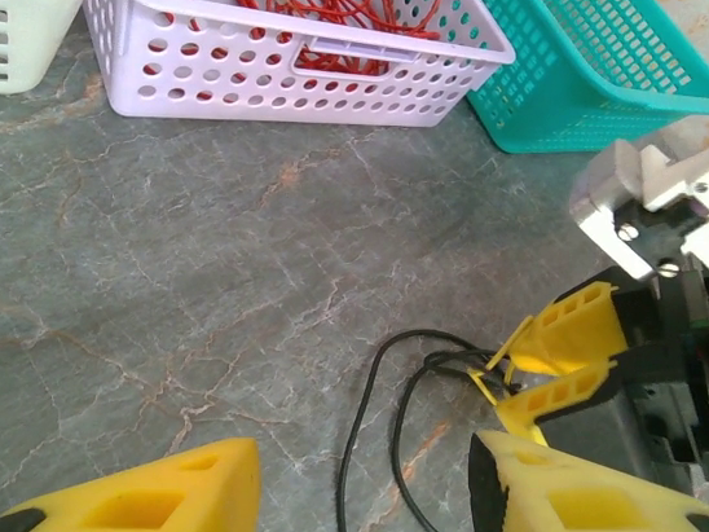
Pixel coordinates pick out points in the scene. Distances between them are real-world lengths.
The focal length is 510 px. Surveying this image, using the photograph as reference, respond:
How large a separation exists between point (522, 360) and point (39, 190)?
0.248 meters

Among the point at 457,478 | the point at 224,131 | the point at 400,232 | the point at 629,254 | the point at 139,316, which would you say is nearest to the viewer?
the point at 629,254

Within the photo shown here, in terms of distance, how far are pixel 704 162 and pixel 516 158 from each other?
0.990 feet

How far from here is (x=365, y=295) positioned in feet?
0.947

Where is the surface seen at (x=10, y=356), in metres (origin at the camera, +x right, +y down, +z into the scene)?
(-0.131, 0.035, 0.193)

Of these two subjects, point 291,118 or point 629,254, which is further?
point 291,118

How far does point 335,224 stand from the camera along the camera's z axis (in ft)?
0.998

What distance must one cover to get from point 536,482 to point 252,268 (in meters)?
0.209

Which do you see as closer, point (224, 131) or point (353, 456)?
point (353, 456)

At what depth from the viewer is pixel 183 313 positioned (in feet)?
0.765

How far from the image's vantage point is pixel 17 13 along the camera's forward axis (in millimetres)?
191

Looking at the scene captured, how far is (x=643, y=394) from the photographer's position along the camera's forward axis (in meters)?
0.179

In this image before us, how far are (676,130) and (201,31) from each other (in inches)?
26.87

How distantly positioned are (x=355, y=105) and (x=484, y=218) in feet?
0.414

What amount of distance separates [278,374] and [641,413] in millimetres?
152

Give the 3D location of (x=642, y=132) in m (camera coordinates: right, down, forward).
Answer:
(0.268, -0.124, 0.470)

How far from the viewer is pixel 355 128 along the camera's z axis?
0.356 m

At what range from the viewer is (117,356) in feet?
0.691

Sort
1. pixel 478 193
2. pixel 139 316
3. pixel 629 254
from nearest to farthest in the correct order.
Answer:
1. pixel 629 254
2. pixel 139 316
3. pixel 478 193

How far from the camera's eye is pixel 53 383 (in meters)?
0.195

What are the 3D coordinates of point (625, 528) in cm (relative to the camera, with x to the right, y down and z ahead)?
(3.5, 3.4, 6.5)

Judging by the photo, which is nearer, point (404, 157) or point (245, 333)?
point (245, 333)

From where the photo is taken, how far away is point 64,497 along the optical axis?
6.9cm
